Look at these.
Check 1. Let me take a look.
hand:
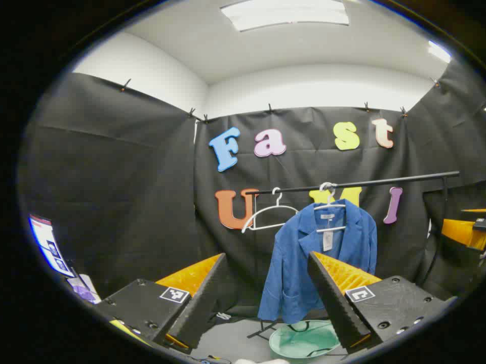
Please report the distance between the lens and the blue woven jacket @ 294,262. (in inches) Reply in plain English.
19 inches or so.

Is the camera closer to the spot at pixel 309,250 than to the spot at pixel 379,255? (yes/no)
yes

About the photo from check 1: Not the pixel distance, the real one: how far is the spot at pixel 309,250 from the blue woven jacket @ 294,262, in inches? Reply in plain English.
Approximately 3 inches.

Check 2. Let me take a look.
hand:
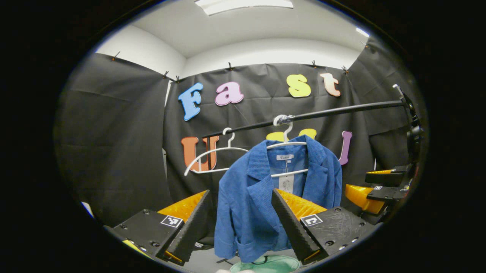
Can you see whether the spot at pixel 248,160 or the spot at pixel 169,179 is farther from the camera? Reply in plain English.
The spot at pixel 169,179 is the more distant one.

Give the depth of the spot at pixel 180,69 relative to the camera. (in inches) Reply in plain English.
Looks like 60 inches.

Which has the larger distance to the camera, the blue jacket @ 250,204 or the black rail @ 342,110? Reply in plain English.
The blue jacket, it's more distant.

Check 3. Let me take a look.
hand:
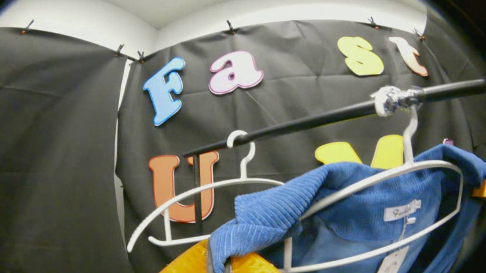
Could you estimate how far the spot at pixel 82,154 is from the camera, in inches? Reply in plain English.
The depth is 21 inches.

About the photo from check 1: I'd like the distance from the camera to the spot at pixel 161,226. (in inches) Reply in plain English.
About 34 inches.

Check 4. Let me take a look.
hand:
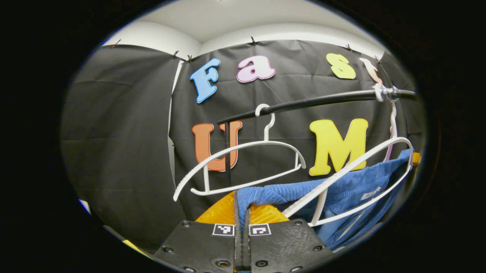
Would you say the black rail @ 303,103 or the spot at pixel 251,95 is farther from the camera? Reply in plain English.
The spot at pixel 251,95 is farther.

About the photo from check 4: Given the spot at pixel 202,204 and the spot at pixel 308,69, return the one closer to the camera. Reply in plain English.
It's the spot at pixel 308,69.

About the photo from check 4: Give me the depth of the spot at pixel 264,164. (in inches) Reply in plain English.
Estimated at 22 inches.

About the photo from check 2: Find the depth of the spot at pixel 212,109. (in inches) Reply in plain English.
Roughly 34 inches.

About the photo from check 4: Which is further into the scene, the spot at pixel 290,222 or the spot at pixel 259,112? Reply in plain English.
The spot at pixel 259,112 sits farther back.

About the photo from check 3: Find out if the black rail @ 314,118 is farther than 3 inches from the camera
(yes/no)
yes

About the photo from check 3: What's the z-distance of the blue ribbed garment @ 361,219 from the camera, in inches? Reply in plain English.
The camera is 5 inches from the blue ribbed garment @ 361,219.

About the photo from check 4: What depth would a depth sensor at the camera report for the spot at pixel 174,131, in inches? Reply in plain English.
The depth is 28 inches.

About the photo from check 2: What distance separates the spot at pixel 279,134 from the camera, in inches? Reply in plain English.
About 29 inches.

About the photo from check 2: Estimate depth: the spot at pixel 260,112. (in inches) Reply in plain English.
The spot at pixel 260,112 sits about 31 inches away.

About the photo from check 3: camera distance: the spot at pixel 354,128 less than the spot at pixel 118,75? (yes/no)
yes

